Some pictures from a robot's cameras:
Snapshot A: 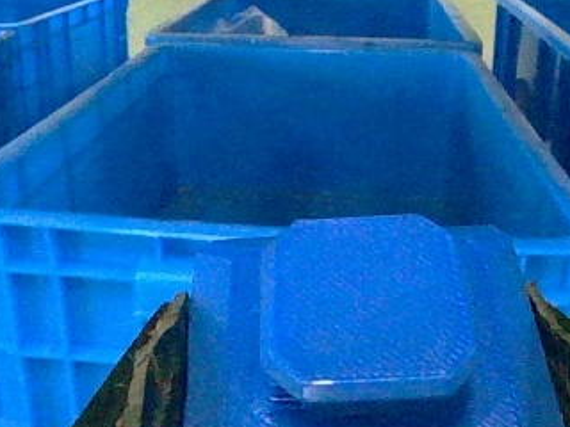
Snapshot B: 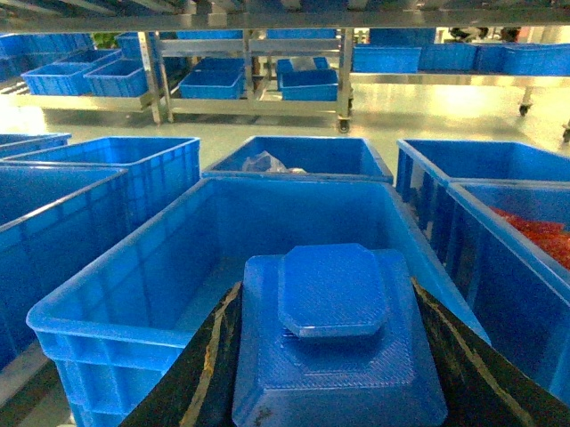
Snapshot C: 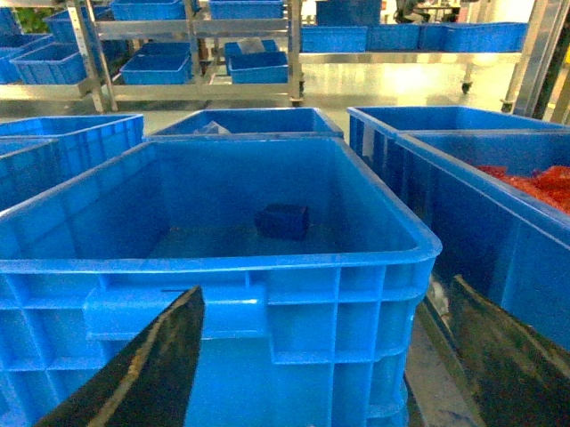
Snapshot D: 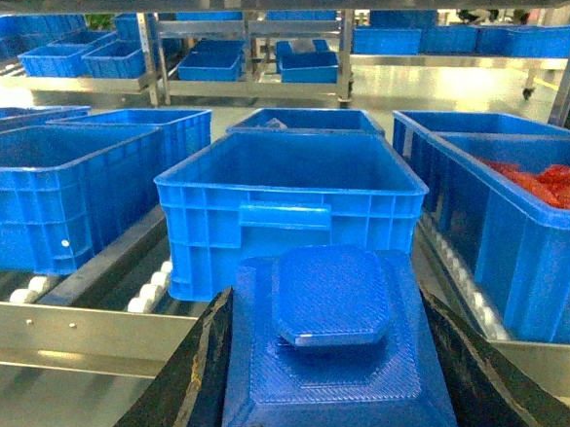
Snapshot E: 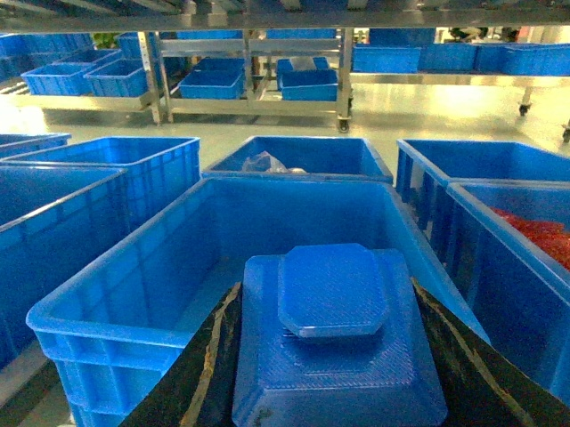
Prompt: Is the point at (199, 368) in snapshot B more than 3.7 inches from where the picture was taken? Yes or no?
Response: No

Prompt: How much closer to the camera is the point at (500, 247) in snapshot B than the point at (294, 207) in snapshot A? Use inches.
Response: 12.2

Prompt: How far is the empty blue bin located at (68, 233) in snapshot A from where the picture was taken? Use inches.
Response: 13.3

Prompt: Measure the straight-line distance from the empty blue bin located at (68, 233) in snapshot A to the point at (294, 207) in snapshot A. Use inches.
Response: 16.5

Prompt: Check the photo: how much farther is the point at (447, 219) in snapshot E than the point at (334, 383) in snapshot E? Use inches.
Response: 22.1

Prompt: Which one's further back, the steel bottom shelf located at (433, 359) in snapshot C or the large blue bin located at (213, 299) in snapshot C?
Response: steel bottom shelf

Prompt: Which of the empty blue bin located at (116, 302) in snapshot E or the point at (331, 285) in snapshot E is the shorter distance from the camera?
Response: point at (331, 285) in snapshot E

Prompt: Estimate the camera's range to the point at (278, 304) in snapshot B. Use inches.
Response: 2.8

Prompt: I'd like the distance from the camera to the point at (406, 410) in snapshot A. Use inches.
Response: 2.8

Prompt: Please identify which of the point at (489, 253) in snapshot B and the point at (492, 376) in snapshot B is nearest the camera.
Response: point at (492, 376) in snapshot B

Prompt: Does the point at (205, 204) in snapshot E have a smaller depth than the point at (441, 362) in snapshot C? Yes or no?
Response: No

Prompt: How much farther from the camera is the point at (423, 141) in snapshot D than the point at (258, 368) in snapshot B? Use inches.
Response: 32.0

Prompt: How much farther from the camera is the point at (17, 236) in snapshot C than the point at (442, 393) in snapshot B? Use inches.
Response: 8.5

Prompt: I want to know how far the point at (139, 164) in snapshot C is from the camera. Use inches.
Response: 21.0

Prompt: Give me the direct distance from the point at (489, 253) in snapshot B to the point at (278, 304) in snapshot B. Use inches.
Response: 18.5

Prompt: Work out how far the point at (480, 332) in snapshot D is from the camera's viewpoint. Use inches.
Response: 19.5

